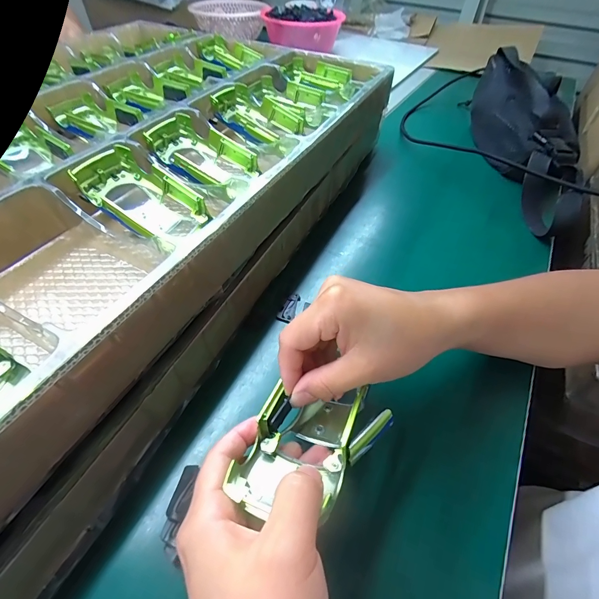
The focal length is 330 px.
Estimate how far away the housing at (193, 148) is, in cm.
30.7
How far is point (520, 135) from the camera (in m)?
0.42
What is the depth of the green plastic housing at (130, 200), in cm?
26.6
